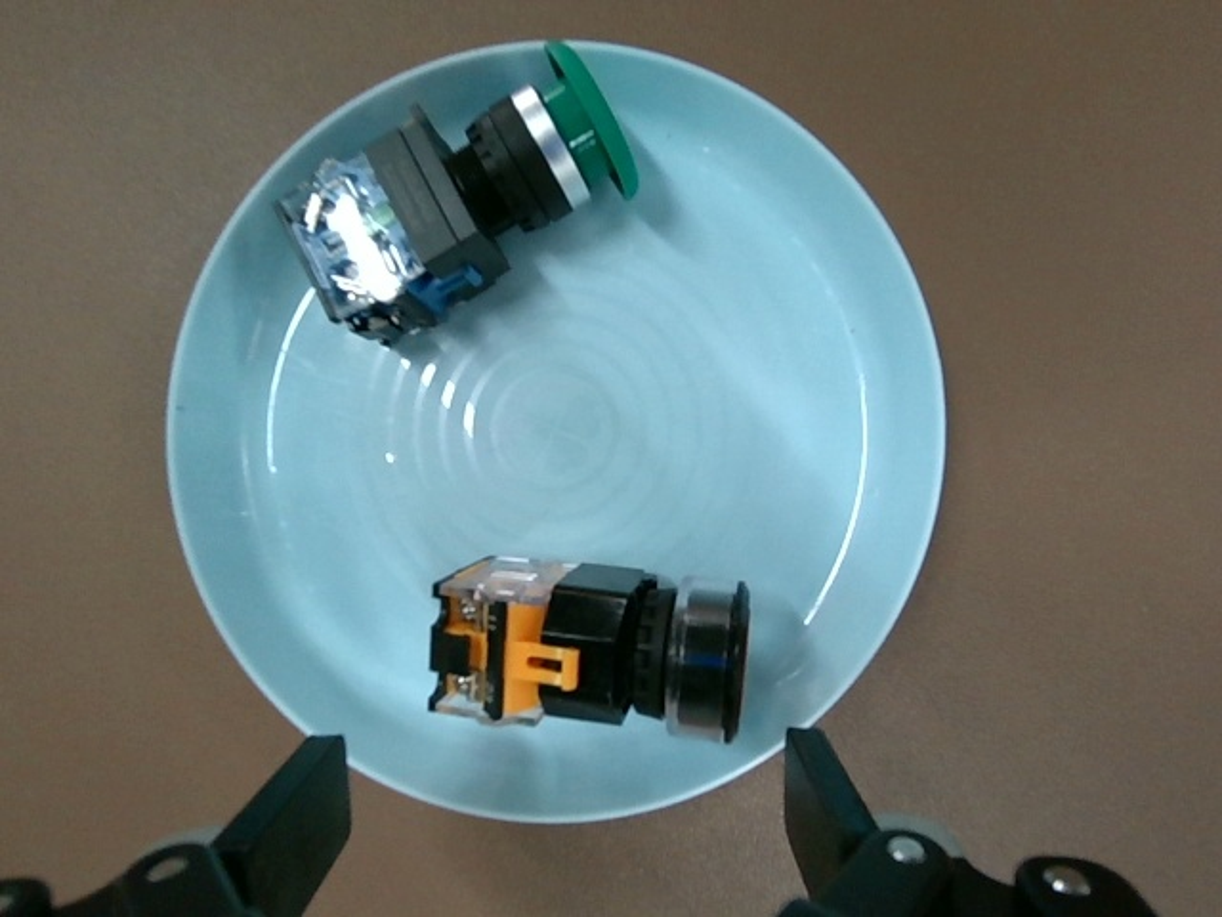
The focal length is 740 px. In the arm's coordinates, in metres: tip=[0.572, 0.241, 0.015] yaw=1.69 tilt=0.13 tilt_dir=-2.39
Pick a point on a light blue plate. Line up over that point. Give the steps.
Light blue plate: pixel (694, 386)
Where the gripper would land: (580, 722)
Error right in the picture: about 0.029 m
Error up in the picture: about 0.082 m
Picture right, in the arm's axes = (cos(yaw), sin(yaw)) = (cos(1.69), sin(1.69)) = (-0.119, 0.993)
Picture up, in the arm's axes = (-sin(yaw), cos(yaw)) = (-0.993, -0.119)
Move = error right * picture right + error up * picture up = 0.029 * (-0.119, 0.993) + 0.082 * (-0.993, -0.119) = (-0.085, 0.019) m
New position = tip + move = (0.572, 0.241) + (-0.085, 0.019) = (0.487, 0.260) m
Distance to move = sqrt((-0.085)^2 + 0.019^2) = 0.087 m
Lined up to begin with (within 0.02 m)? 0.087 >= 0.02, so no
